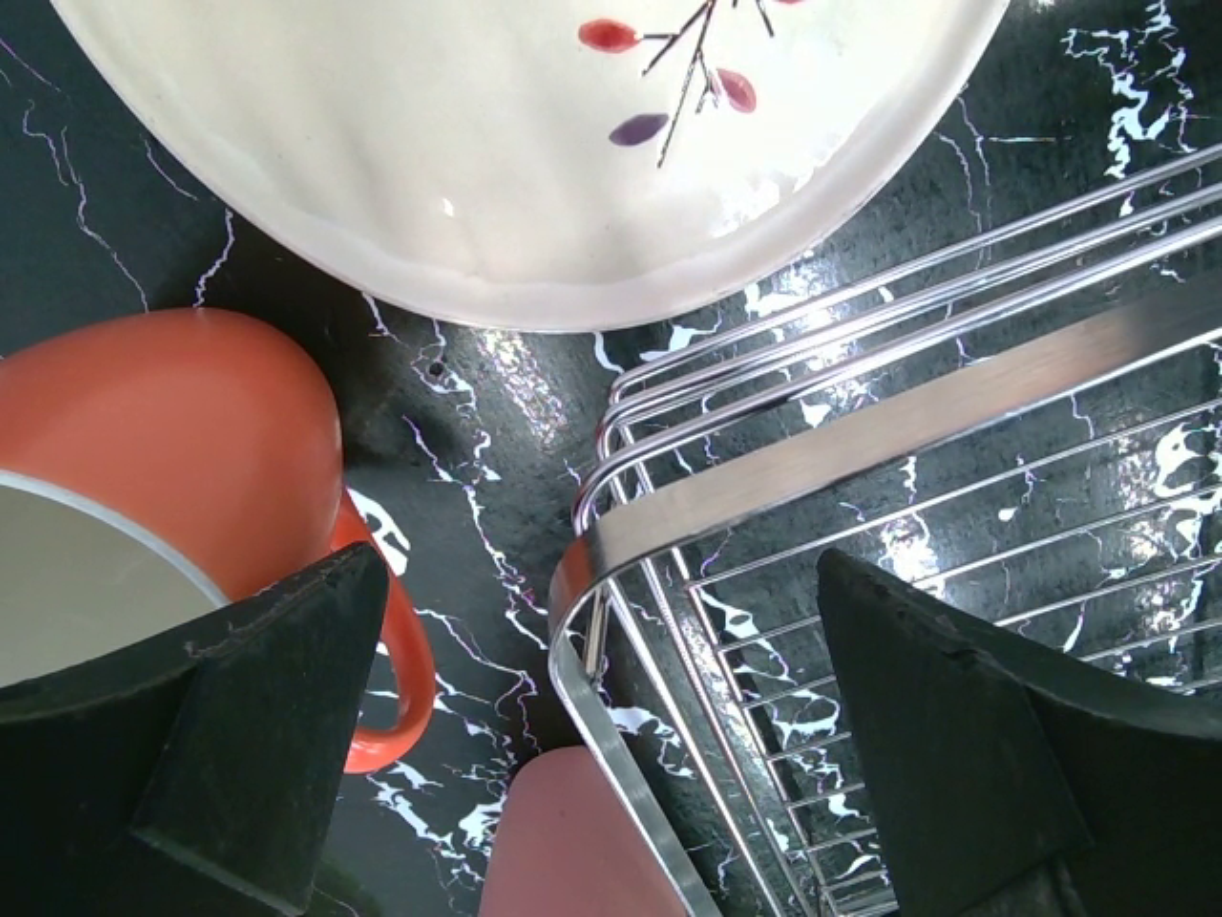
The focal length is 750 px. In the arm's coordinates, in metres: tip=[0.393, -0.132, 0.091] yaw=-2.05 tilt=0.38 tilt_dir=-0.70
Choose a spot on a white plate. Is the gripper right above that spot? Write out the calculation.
White plate: pixel (451, 153)
Going straight down, the gripper lands at: (583, 404)
Offset right in the picture ≈ -0.031 m
Offset up in the picture ≈ 0.069 m
Picture right, in the arm's axes = (cos(yaw), sin(yaw)) = (cos(-2.05), sin(-2.05)) = (-0.461, -0.887)
Picture up, in the arm's axes = (-sin(yaw), cos(yaw)) = (0.887, -0.461)
Move = offset right × picture right + offset up × picture up = -0.031 × (-0.461, -0.887) + 0.069 × (0.887, -0.461) = (0.075, -0.004) m
New position = tip + move = (0.393, -0.132) + (0.075, -0.004) = (0.468, -0.136) m
Length of the move = √(0.075² + (-0.004)²) = 0.075 m
Lined up (within 0.02 m)? 0.075 ≥ 0.02, so no
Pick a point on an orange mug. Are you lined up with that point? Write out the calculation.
Orange mug: pixel (184, 419)
Going straight down, the gripper lands at: (583, 404)
Offset right in the picture ≈ -0.076 m
Offset up in the picture ≈ 0.031 m (measured in the arm's xy plane; from this camera angle, the point appears below the landing spot)
Picture right, in the arm's axes = (cos(yaw), sin(yaw)) = (cos(-2.05), sin(-2.05)) = (-0.461, -0.887)
Picture up, in the arm's axes = (-sin(yaw), cos(yaw)) = (0.887, -0.461)
Move = offset right × picture right + offset up × picture up = -0.076 × (-0.461, -0.887) + 0.031 × (0.887, -0.461) = (0.063, 0.053) m
New position = tip + move = (0.393, -0.132) + (0.063, 0.053) = (0.456, -0.079) m
Length of the move = √(0.063² + 0.053²) = 0.082 m
Lined up (within 0.02 m)? 0.082 ≥ 0.02, so no
